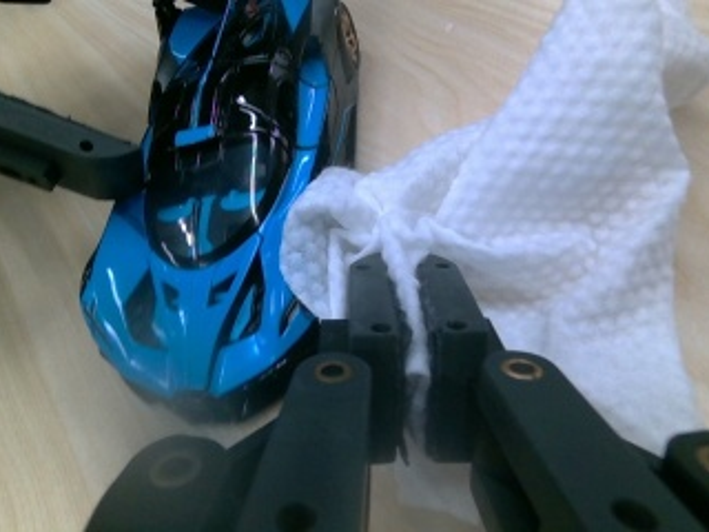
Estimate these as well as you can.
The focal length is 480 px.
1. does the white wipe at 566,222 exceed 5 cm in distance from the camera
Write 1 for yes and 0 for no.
1
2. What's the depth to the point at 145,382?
11.3 cm
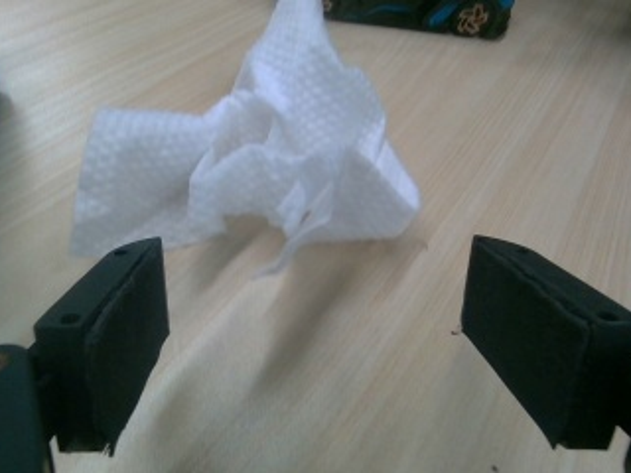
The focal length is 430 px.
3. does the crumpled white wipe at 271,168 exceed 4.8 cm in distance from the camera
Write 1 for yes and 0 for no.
1
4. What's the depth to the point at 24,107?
17.2 cm
